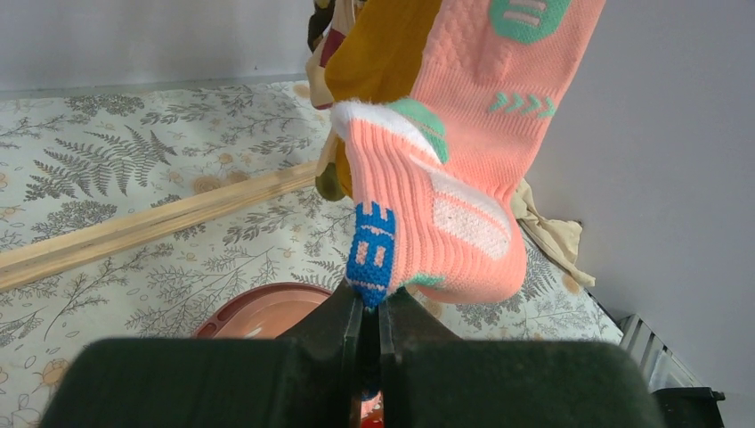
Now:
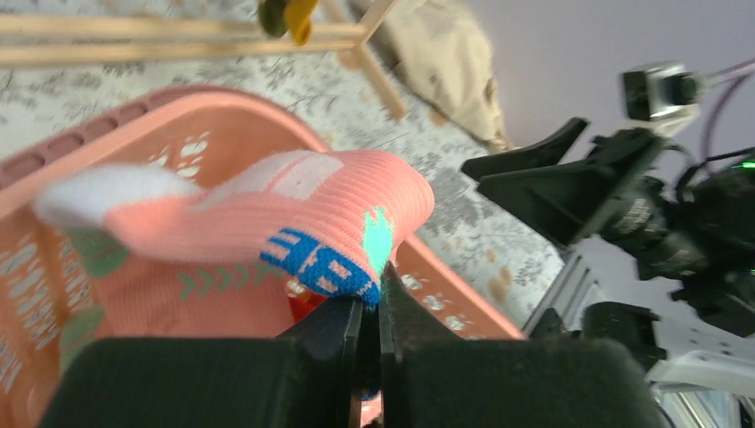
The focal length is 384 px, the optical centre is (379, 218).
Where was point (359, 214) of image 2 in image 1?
moved
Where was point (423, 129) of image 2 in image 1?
hidden
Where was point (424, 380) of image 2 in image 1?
on the gripper
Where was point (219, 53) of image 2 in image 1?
[264, 196]
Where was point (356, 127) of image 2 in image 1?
hidden
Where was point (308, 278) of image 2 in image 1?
on the gripper
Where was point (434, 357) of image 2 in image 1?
on the gripper
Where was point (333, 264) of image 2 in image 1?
moved
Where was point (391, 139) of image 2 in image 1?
hidden
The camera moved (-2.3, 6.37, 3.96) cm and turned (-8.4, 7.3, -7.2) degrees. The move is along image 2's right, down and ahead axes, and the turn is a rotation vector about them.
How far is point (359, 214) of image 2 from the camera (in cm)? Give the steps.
In image 1: it moved, so can't triangulate
Depth ≈ 11.5 cm
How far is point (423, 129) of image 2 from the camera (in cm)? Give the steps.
In image 1: hidden, so can't triangulate
Depth ≈ 61.6 cm
